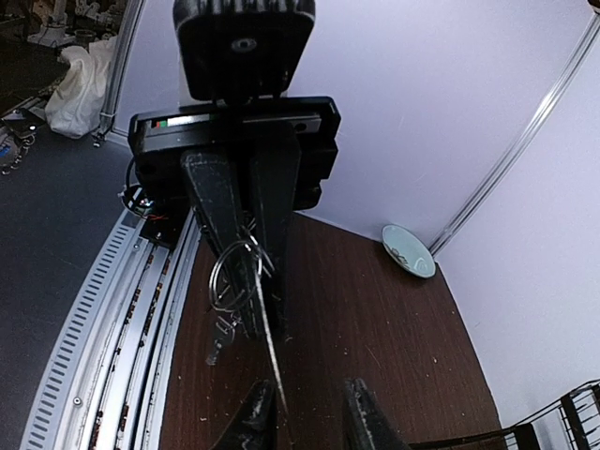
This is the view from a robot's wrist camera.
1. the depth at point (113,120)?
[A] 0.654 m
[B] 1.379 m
A
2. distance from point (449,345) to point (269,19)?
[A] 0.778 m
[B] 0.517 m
A
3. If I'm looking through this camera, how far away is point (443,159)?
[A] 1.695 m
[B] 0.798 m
B
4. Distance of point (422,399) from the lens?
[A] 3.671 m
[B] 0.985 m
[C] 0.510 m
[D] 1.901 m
C
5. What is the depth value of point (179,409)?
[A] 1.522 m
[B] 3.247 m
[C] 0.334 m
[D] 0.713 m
C
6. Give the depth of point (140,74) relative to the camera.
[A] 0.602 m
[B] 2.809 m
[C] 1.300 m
A
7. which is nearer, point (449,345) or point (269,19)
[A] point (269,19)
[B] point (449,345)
A
